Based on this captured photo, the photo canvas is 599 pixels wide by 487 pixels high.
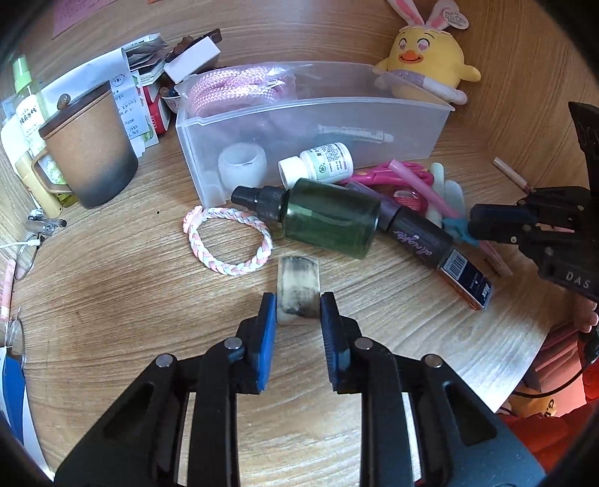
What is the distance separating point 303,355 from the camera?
0.114 metres

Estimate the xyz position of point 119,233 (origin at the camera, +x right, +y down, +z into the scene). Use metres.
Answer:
(-0.158, -0.008, 0.156)

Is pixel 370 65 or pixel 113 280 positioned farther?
pixel 370 65

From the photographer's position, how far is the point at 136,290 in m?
0.129

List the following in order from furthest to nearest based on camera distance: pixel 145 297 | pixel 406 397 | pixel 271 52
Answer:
pixel 271 52 > pixel 145 297 > pixel 406 397

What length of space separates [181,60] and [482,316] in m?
0.406

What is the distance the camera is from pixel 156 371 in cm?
5.7

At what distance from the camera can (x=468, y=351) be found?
110mm

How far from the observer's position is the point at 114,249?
0.482 feet

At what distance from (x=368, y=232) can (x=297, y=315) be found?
0.193 ft

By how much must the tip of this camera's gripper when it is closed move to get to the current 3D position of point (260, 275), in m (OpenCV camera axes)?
(-0.024, -0.014, 0.011)

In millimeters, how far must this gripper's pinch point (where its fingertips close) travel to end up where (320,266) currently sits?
29

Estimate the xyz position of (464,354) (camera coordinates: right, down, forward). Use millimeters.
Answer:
(108, 73, 109)

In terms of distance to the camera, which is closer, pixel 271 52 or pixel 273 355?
pixel 273 355

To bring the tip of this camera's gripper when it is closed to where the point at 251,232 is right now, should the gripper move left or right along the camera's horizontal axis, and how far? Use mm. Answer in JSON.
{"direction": "left", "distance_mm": 34}

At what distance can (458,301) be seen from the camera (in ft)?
0.432

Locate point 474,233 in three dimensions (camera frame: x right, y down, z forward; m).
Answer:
(0.126, -0.007, 0.131)

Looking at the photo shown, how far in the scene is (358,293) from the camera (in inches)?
5.38

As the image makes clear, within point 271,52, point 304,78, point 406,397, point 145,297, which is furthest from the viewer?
point 271,52

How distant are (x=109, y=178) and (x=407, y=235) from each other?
0.880 feet

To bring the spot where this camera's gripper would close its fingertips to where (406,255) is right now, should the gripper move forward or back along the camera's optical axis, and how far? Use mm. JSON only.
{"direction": "forward", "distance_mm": 23}

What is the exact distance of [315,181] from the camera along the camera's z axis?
13.5 centimetres

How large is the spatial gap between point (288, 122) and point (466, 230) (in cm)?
15.2

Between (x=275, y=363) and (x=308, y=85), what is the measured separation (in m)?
0.313

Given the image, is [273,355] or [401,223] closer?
[273,355]

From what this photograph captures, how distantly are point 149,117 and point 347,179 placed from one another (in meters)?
0.250

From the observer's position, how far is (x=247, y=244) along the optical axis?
15.5 centimetres
